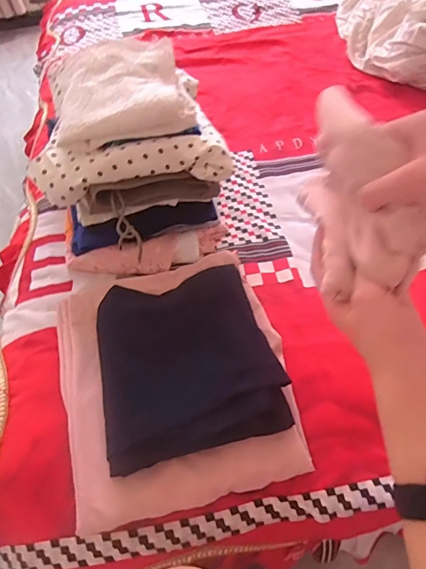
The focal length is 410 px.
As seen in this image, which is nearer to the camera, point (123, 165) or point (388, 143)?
point (388, 143)

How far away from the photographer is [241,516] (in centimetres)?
49.9

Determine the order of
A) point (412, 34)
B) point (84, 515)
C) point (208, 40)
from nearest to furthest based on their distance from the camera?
point (84, 515) → point (412, 34) → point (208, 40)

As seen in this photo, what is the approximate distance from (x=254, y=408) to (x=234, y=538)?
0.169m

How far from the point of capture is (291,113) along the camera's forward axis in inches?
39.56

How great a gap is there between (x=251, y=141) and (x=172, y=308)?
0.501 metres

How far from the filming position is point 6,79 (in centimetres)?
218.9

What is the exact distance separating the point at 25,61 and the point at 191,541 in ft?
8.332

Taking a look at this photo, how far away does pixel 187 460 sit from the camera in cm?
47.8

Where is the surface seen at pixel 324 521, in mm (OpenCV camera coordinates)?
(136, 289, 496)

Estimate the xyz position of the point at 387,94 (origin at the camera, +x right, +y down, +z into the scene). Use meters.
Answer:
(0.431, -0.467, 1.001)

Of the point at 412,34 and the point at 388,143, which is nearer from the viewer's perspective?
the point at 388,143

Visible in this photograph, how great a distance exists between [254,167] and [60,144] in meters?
0.416

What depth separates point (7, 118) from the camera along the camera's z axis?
75.50 inches

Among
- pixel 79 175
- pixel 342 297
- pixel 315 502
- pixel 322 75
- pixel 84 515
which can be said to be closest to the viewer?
pixel 342 297

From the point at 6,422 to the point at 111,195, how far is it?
354mm

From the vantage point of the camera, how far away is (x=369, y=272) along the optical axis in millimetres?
338

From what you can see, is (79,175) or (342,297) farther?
(79,175)

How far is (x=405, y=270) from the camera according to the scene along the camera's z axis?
1.088 feet

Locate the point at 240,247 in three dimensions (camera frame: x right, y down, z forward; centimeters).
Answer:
(4.9, -6.7, 73.7)

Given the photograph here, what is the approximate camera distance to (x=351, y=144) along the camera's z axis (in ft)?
1.099

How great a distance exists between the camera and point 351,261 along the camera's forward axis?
0.350 m

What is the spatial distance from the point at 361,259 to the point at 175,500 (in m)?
0.347
